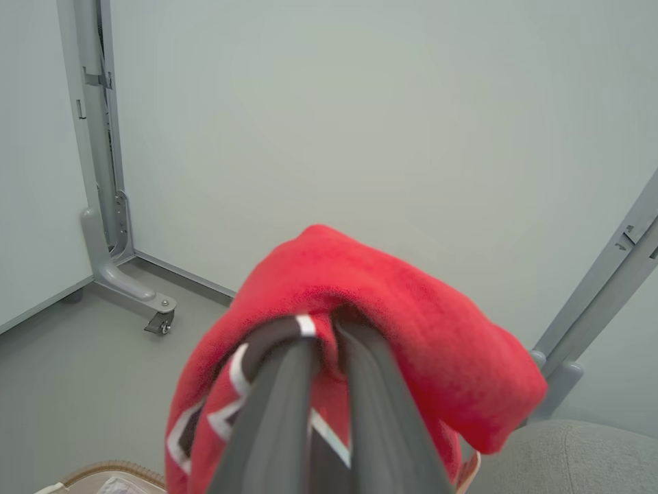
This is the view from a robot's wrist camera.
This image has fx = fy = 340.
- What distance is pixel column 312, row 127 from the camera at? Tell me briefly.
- I'd say 0.627 metres.
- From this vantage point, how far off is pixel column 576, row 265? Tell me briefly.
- Looks like 0.569 metres.
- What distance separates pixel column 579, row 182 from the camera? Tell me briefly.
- The camera is 0.525 metres from pixel column 579, row 182.
